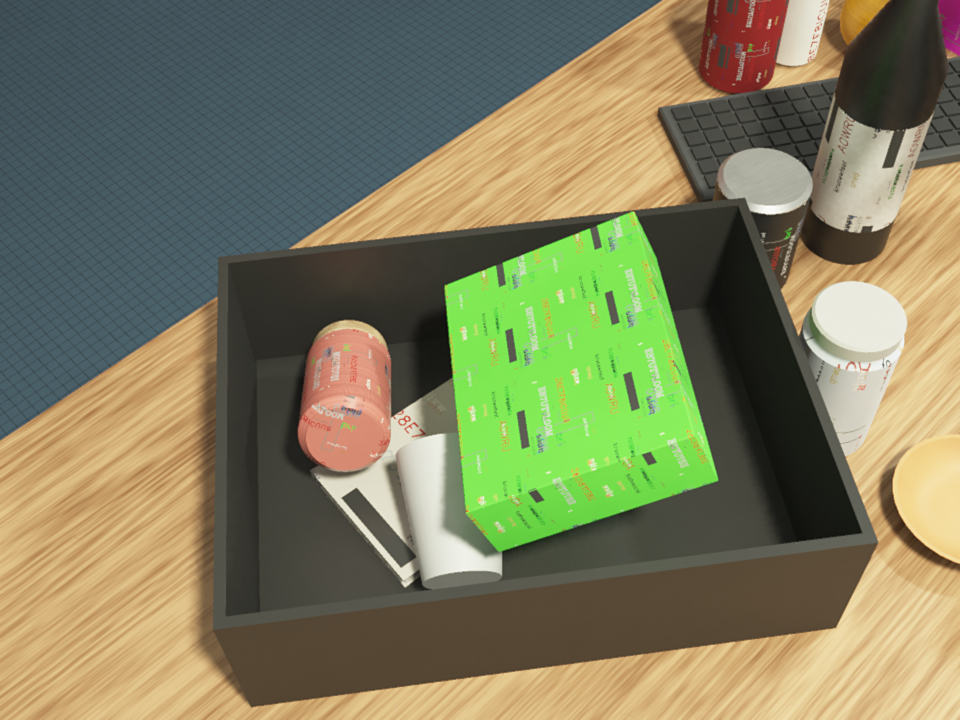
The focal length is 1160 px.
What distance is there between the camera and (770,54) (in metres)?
1.104

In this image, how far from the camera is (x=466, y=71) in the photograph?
8.154 feet

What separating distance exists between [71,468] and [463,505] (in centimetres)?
32.4

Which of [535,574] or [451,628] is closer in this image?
[451,628]

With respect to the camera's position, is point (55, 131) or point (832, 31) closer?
point (832, 31)

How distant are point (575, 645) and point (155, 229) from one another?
1671 mm

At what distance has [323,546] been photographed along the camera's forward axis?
83.9 cm

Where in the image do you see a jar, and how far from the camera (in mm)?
[346, 398], 799 mm

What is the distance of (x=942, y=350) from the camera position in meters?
0.937

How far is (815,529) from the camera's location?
0.788 meters

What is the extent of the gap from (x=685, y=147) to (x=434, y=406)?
1.209 feet

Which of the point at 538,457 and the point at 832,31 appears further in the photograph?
the point at 832,31

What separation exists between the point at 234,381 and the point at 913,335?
545 mm

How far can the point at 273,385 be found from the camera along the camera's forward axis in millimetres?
930

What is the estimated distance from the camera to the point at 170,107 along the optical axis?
2439mm

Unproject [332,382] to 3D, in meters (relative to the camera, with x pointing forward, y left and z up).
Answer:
(0.815, 0.104, -0.016)

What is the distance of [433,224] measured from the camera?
1.041m

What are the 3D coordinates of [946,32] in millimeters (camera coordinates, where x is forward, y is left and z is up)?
(1163, -469, 329)
